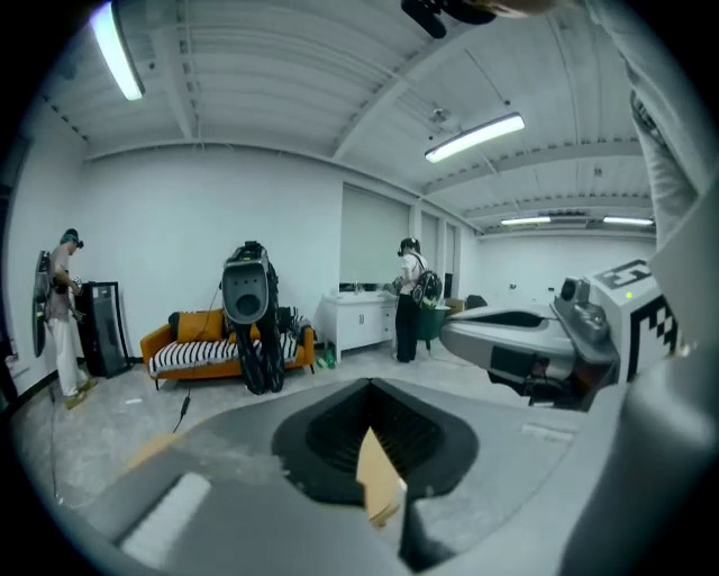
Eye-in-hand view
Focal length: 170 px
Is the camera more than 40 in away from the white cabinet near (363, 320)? yep
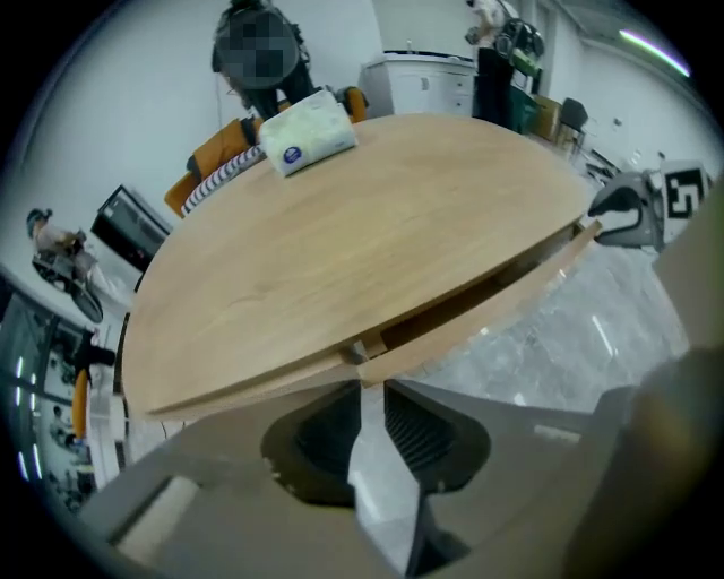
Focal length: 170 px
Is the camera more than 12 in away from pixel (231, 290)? nope
